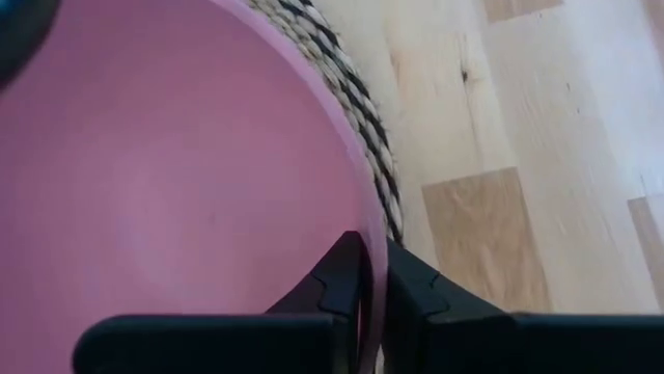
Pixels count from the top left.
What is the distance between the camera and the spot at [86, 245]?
It's 13.6 centimeters away.
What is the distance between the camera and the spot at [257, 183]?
It's 12.3 centimeters away.
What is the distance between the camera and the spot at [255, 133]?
It's 11.7 centimeters away.
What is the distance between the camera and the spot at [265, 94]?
It's 11.0 centimeters away.
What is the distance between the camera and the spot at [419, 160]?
It's 15.9 centimeters away.
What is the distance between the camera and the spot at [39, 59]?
It's 12.0 centimeters away.
